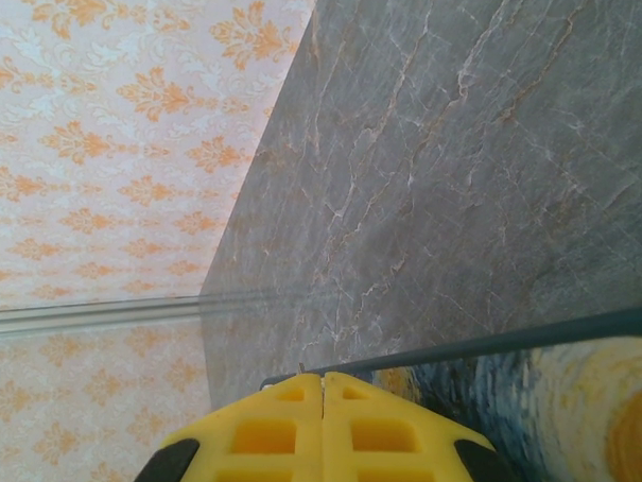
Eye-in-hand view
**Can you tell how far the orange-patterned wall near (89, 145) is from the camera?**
379 mm

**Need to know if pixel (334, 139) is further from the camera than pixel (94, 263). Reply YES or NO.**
NO

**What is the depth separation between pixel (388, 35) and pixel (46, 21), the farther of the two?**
58 mm

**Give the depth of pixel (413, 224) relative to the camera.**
201 mm

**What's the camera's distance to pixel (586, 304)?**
127 mm

